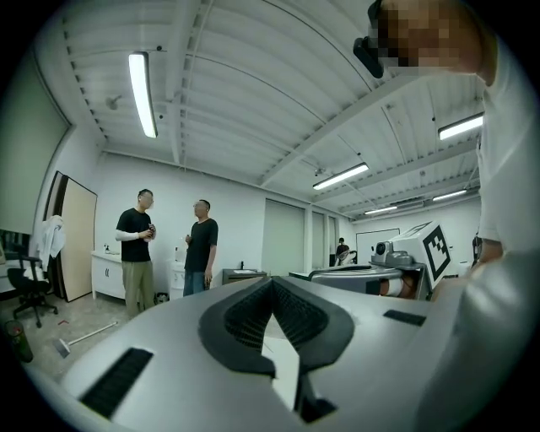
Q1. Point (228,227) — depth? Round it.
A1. 2.8 meters

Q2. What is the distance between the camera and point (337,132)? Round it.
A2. 1.4 meters

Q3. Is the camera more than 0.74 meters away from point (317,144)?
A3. yes

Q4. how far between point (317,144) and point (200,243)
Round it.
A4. 2.1 meters

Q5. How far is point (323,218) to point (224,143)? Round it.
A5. 4.4 meters

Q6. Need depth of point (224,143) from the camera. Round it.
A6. 2.0 meters

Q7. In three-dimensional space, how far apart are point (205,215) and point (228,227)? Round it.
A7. 1.2 meters

